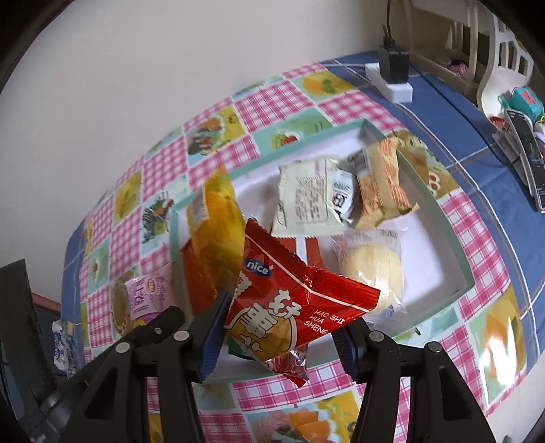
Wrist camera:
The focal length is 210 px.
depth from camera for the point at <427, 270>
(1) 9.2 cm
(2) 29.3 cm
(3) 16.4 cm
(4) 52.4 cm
(3)
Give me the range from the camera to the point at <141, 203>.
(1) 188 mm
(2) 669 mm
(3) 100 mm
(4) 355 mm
(4)
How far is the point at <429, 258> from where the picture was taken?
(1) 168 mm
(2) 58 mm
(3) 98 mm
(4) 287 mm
(1)
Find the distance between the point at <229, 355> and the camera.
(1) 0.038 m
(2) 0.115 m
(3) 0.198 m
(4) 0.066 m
(3)
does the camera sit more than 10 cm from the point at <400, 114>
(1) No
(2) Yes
(2)
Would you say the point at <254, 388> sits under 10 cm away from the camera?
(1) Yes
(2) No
(2)
